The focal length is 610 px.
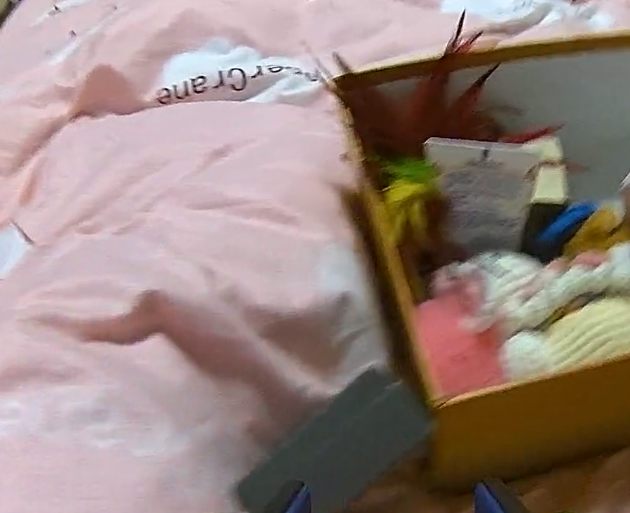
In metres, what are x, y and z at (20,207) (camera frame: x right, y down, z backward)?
(-0.249, -0.048, -0.473)

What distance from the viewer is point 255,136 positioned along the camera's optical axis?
44.3 centimetres

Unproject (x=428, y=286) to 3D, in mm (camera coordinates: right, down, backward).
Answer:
(59, 15, -317)

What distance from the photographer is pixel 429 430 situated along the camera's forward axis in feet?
0.691

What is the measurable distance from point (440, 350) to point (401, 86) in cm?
17.1

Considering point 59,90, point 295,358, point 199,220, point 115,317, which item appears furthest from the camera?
point 59,90

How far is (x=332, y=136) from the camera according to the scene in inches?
17.54

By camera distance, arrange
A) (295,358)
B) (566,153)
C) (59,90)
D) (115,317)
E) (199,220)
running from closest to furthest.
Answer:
(115,317) < (295,358) < (199,220) < (566,153) < (59,90)

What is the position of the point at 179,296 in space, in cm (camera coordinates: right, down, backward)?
(-5.8, 1.6, -25.8)

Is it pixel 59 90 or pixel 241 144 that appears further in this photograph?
pixel 59 90

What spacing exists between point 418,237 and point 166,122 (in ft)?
0.867

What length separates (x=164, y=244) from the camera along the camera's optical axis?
288 millimetres

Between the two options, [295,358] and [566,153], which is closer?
[295,358]

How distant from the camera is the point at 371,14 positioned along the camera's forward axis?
618mm

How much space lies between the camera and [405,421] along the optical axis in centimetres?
21.1

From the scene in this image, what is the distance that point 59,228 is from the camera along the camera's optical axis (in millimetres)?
404

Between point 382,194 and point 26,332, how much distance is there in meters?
0.180

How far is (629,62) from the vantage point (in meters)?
0.360

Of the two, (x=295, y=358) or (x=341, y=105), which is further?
(x=341, y=105)

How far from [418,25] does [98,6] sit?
0.580 meters

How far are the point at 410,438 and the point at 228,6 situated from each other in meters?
0.523

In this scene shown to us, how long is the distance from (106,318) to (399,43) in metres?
0.459

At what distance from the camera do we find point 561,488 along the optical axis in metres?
0.276
